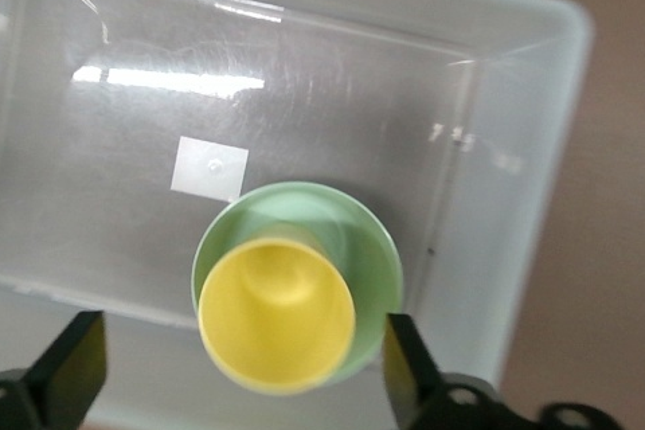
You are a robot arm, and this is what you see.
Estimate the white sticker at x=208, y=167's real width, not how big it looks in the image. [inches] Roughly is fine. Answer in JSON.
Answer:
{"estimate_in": 2}
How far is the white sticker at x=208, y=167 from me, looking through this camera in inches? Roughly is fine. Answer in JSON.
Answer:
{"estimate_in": 13}
